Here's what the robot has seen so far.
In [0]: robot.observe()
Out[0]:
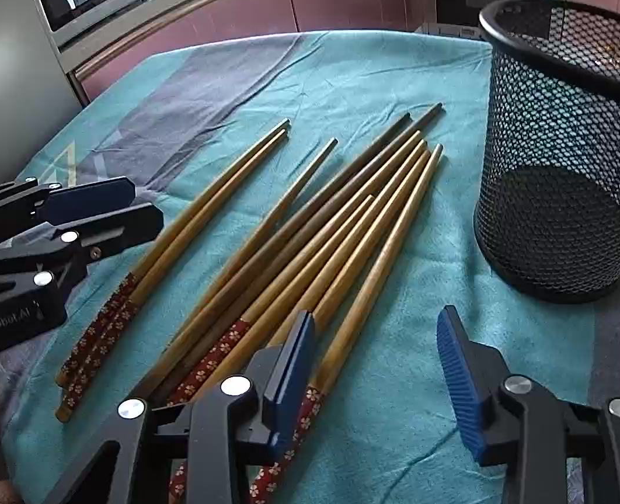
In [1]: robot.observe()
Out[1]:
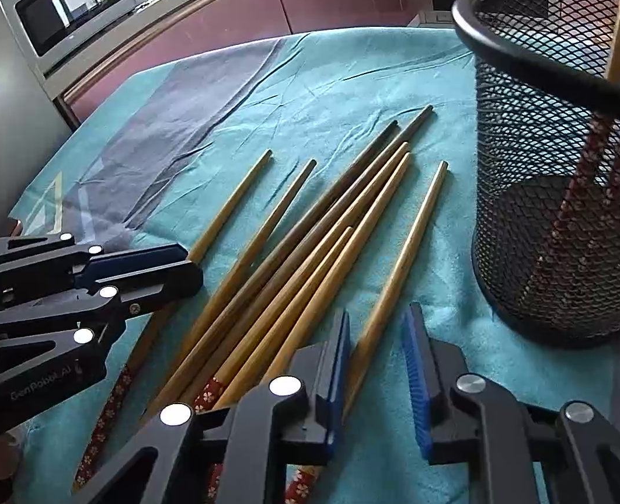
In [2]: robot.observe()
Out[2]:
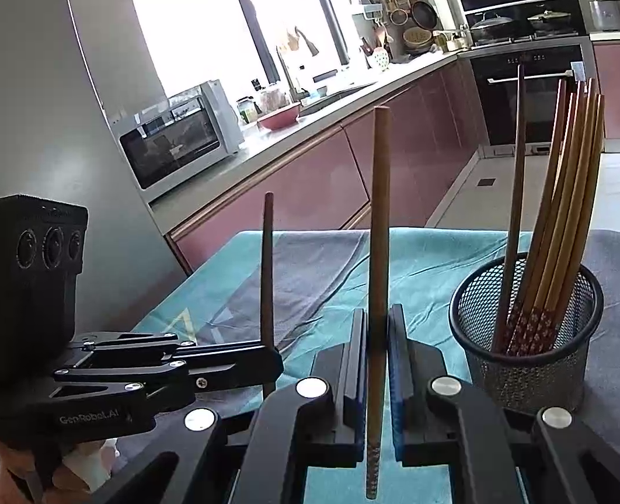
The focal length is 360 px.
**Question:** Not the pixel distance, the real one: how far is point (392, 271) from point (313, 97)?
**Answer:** 1.395 metres

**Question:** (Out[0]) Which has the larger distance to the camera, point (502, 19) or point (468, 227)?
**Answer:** point (468, 227)

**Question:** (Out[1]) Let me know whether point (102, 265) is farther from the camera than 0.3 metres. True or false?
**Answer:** false

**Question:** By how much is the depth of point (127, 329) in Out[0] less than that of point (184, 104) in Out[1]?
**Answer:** 0.136 metres

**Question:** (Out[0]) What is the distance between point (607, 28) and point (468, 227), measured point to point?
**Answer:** 0.106 metres

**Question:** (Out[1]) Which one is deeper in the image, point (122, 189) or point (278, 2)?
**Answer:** point (278, 2)

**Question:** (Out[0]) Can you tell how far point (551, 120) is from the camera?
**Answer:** 0.070 metres

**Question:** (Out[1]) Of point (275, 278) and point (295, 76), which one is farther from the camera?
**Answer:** point (295, 76)

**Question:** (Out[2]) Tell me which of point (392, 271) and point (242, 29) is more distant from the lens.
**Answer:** point (242, 29)

